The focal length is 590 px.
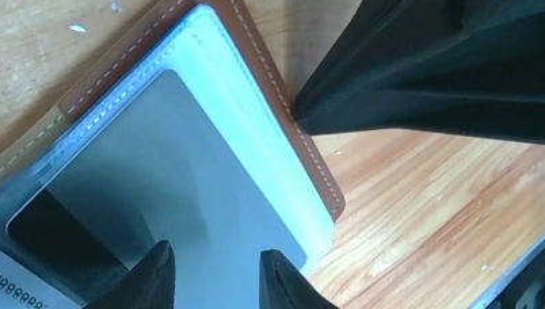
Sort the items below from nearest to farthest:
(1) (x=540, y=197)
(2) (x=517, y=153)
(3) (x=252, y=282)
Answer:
1. (3) (x=252, y=282)
2. (2) (x=517, y=153)
3. (1) (x=540, y=197)

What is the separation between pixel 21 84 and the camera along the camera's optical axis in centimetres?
12.8

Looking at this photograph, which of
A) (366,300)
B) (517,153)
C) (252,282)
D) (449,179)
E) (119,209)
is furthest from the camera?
(517,153)

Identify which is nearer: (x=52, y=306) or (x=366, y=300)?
(x=52, y=306)

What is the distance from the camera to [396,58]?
5.45 inches

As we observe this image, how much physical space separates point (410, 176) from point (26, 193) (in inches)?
6.54

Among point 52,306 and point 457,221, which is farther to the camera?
point 457,221

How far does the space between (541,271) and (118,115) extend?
0.311 meters

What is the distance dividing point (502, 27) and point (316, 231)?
0.086m

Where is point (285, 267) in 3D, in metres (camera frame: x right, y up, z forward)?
(0.003, -0.024, 0.126)

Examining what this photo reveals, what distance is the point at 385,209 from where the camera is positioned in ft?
0.793

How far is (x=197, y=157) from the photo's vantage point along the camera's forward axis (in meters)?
0.153

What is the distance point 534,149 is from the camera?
32.4 cm

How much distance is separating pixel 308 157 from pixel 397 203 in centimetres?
7.2

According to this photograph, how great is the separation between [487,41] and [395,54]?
21 mm

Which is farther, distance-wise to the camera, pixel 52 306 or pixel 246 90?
pixel 246 90

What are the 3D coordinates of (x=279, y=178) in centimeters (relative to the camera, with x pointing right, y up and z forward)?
(0.2, -0.7, 17.6)

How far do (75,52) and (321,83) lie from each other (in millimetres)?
68

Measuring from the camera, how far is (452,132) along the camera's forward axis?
167 mm

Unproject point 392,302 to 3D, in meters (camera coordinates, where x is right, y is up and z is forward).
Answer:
(0.054, -0.067, 0.267)

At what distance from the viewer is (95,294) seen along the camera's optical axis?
140 millimetres

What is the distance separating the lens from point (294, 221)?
18.4cm

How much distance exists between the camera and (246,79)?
0.159 m
